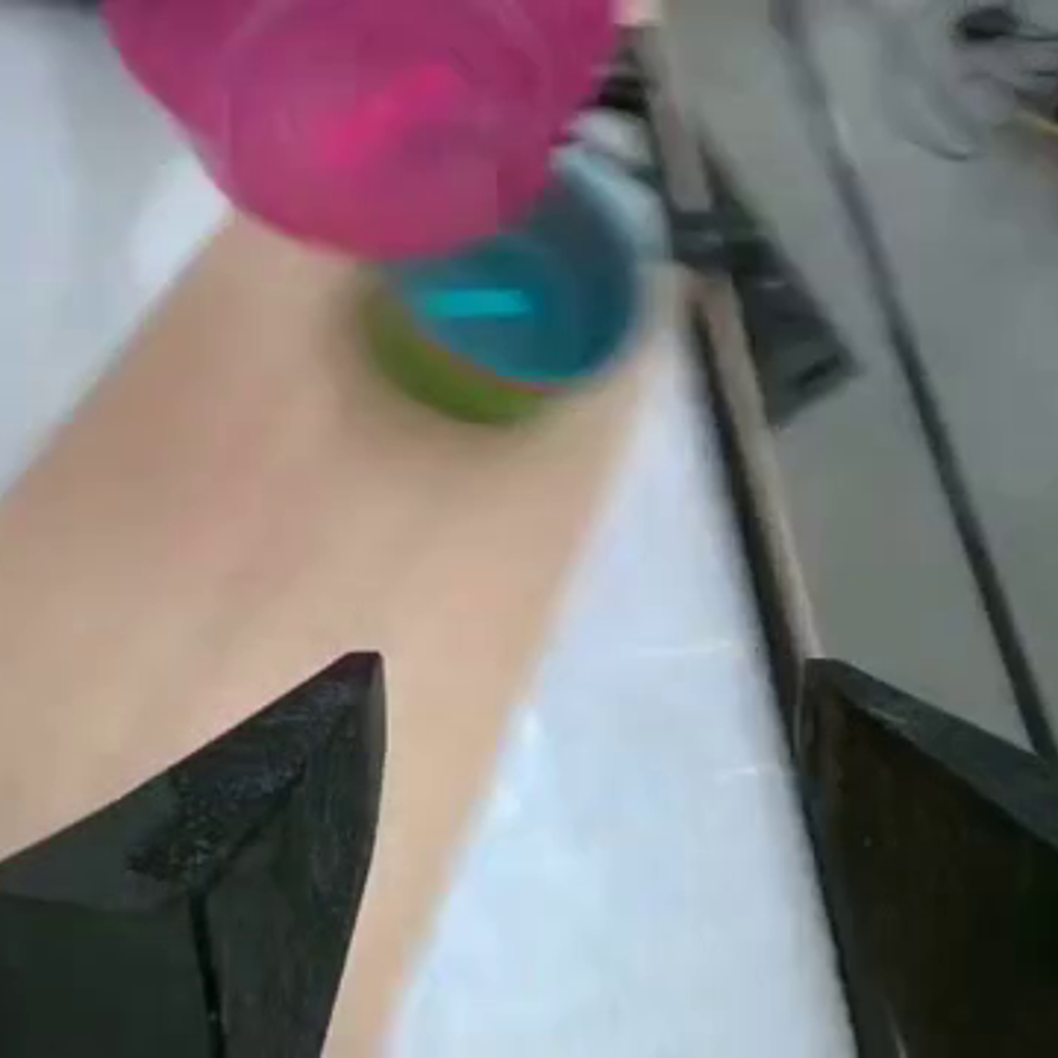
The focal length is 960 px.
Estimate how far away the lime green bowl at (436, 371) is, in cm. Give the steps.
Actual size ≈ 12.2 cm
Edges: (393, 381), (644, 228)
Size in pixels = √((644 − 393)² + (381 − 228)²) = 294 px
Depth = focal length × actual size / size in pixels = 960 × 12.2 / 294 = 39.8 cm
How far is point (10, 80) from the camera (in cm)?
52.8
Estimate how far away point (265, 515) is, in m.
0.340
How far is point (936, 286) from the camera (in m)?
2.446
